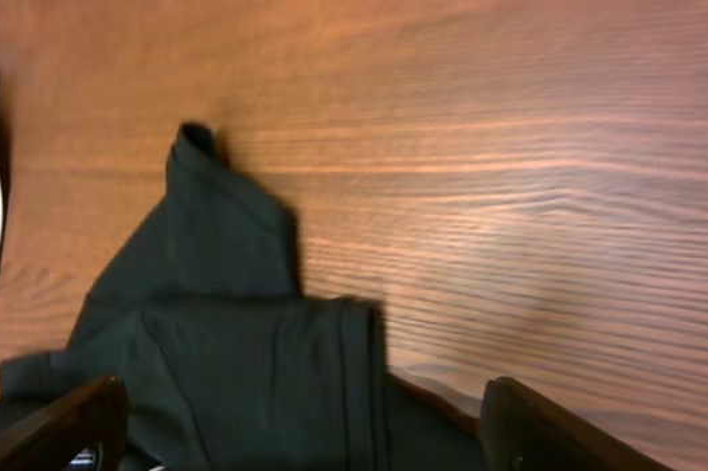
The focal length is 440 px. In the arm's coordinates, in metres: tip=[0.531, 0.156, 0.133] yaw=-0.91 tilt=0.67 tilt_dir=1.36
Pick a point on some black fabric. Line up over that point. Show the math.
Black fabric: pixel (270, 403)
Going straight down, the gripper lands at: (433, 326)
Offset right in the image: about -0.091 m
Offset up in the image: about -0.051 m
Image right, in the arm's axes = (cos(yaw), sin(yaw)) = (cos(-0.91), sin(-0.91)) = (0.614, -0.790)
Image up, in the arm's axes = (-sin(yaw), cos(yaw)) = (0.790, 0.614)
Move = offset right * image right + offset up * image up = -0.091 * (0.614, -0.790) + (-0.051) * (0.790, 0.614) = (-0.096, 0.041) m
New position = tip + move = (0.531, 0.156) + (-0.096, 0.041) = (0.435, 0.197) m
Distance to move = sqrt((-0.096)^2 + 0.041^2) = 0.104 m
Lined up before moving (within 0.02 m)? 0.104 >= 0.02, so no
